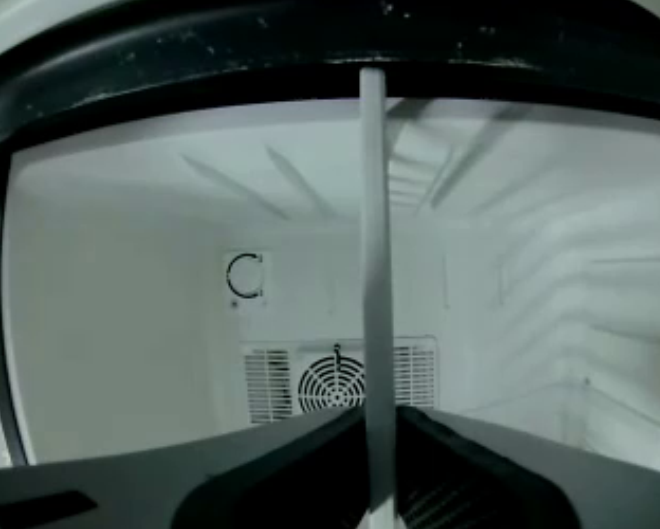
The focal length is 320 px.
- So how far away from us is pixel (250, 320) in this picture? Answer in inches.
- The camera is 12.4 inches from pixel (250, 320).
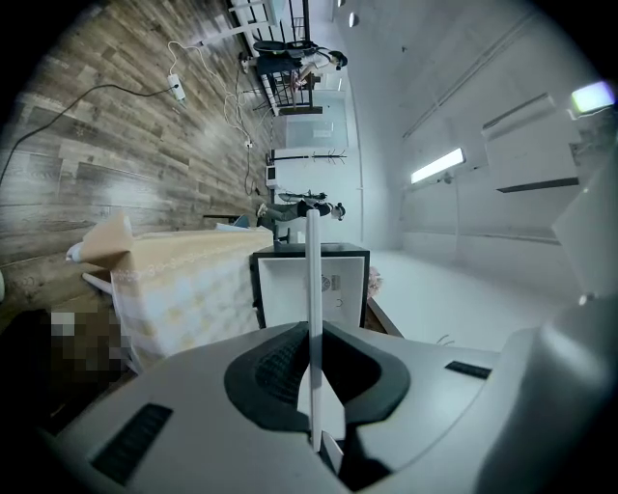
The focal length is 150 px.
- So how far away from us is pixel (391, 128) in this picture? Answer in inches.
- The camera is 113.9 inches from pixel (391, 128).
